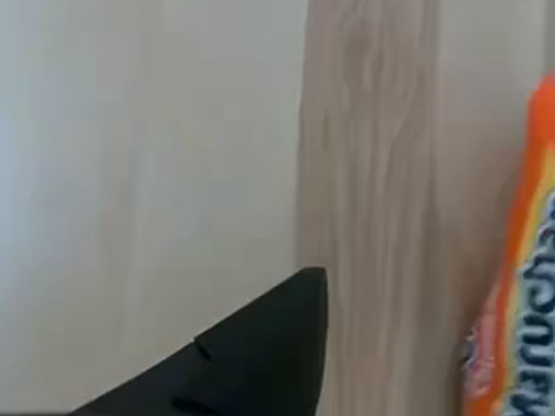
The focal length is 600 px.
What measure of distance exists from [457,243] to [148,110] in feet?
0.330

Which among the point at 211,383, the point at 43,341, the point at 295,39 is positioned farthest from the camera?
the point at 295,39

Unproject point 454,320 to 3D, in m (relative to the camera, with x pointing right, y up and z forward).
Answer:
(0.056, -0.036, 0.184)

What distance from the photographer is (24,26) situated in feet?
0.533

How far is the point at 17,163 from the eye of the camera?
160 mm

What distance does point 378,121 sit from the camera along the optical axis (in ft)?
0.603

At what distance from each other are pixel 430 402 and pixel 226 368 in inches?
5.04

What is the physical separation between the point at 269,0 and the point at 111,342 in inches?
4.08

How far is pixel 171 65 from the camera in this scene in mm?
170

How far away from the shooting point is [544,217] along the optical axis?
16.6cm

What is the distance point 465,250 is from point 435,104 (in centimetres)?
4.9

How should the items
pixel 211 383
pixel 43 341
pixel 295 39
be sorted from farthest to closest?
pixel 295 39
pixel 43 341
pixel 211 383

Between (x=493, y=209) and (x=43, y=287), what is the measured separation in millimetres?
132

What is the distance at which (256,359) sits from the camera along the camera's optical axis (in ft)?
0.237

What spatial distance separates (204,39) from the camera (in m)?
0.173

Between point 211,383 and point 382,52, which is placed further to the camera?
point 382,52

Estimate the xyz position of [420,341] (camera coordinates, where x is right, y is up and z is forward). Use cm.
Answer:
(4.4, -4.1, 18.1)

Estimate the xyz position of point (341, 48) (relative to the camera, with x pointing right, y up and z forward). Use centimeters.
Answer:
(2.0, 4.9, 18.3)

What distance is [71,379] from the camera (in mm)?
158

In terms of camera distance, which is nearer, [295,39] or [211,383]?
[211,383]

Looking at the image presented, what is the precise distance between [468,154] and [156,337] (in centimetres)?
11.0

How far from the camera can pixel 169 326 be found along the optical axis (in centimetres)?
16.4
